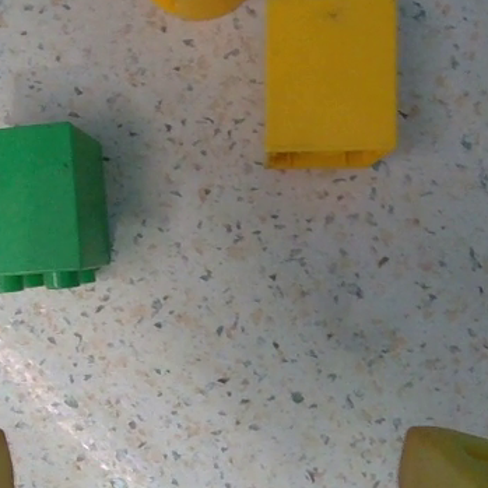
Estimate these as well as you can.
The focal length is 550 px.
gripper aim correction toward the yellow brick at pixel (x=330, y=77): Right: 31 millimeters and up: 52 millimeters.
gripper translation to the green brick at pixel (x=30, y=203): Left: 44 millimeters, up: 21 millimeters and forward: 63 millimeters.
